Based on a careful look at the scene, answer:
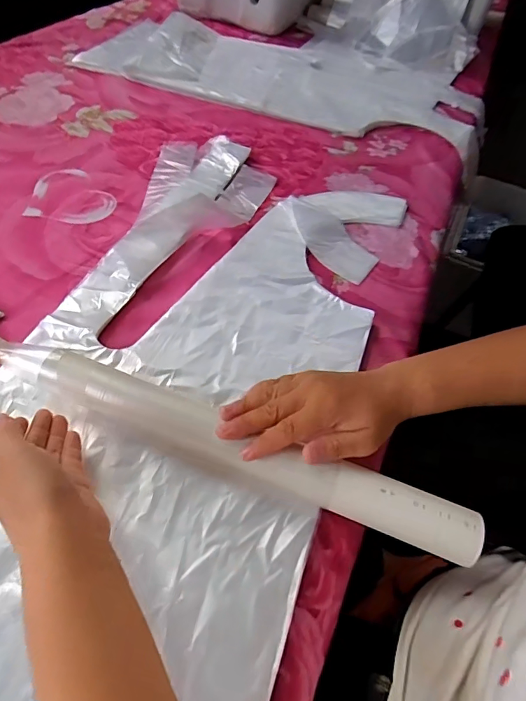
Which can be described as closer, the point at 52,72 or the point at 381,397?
the point at 381,397

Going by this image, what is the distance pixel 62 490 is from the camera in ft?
0.81

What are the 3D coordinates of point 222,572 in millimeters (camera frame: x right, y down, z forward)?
(-29, 155, 319)

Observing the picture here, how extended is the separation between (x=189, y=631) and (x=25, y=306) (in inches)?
13.19

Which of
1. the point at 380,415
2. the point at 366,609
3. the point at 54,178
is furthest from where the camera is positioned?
the point at 54,178

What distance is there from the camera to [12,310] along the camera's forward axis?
433 mm

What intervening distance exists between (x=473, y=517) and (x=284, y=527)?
13.6cm

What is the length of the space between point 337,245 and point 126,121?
41.7 cm

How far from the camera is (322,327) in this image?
467 mm

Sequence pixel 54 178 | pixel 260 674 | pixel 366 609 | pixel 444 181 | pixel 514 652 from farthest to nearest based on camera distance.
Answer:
pixel 444 181
pixel 54 178
pixel 366 609
pixel 260 674
pixel 514 652

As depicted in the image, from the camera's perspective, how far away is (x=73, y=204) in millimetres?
545

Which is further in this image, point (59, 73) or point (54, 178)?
point (59, 73)

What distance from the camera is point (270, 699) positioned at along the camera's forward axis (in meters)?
0.29

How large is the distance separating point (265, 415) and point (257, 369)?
93 millimetres

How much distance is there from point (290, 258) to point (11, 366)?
0.32 metres

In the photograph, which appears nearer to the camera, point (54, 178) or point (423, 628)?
point (423, 628)

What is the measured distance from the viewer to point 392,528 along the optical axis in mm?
338

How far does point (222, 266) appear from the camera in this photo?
0.50 m

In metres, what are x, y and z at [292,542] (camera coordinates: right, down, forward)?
(0.021, 0.140, 0.336)

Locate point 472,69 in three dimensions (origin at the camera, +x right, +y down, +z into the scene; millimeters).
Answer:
(469, -635, 980)

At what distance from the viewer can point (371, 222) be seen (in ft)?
1.95

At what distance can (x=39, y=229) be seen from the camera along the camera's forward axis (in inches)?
20.11
